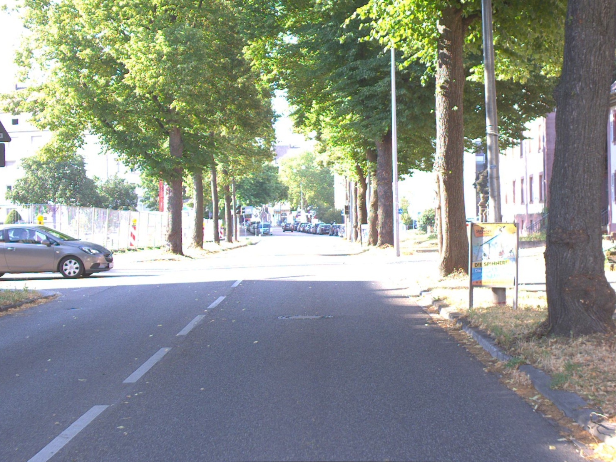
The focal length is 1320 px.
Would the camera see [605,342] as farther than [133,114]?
No

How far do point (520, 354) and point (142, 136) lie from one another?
41002 millimetres

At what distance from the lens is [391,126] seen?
4833 cm

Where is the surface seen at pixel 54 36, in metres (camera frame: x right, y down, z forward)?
(-9.55, -7.29, 49.86)

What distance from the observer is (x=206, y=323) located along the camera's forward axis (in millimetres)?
17986

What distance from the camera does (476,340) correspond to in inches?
594

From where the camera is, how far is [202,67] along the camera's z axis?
4656 centimetres

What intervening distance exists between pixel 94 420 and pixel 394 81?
37.8m

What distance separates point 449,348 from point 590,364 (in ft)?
10.5

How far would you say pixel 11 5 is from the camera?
171 ft

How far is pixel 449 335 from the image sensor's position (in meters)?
15.8

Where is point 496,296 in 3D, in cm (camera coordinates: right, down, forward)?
(294, 102, 2059)

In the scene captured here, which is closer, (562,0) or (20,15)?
(562,0)

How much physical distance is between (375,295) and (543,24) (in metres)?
6.08

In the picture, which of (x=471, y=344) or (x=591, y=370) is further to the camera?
(x=471, y=344)

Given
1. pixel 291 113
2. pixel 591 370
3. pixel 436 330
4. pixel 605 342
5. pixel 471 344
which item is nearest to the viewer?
pixel 591 370

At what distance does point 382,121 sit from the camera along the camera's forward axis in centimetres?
4840

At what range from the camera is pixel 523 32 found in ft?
82.1

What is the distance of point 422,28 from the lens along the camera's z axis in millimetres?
23891

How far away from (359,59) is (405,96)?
525 centimetres

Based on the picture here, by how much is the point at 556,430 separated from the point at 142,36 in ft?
153

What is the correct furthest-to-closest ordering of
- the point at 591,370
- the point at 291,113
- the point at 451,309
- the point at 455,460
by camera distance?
1. the point at 291,113
2. the point at 451,309
3. the point at 591,370
4. the point at 455,460

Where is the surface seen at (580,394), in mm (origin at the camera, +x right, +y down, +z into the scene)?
(2089, 1242, 10100)
